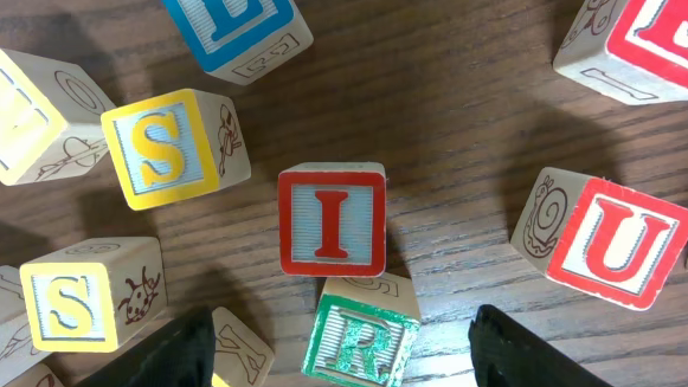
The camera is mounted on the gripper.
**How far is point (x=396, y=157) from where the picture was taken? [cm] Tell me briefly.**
The distance between the lens and point (x=396, y=157) is 13.3 cm.

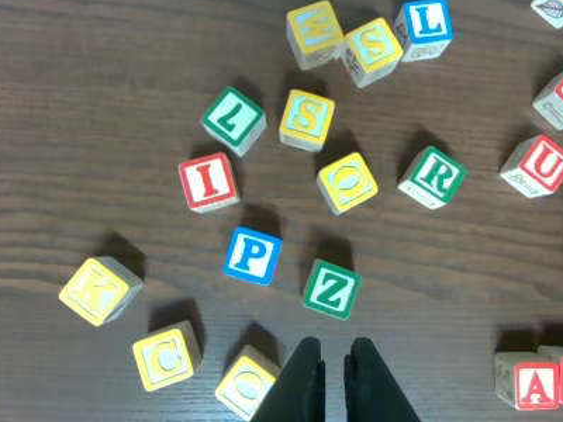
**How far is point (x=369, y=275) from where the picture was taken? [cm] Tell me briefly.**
The distance between the lens and point (x=369, y=275) is 31.3 cm.

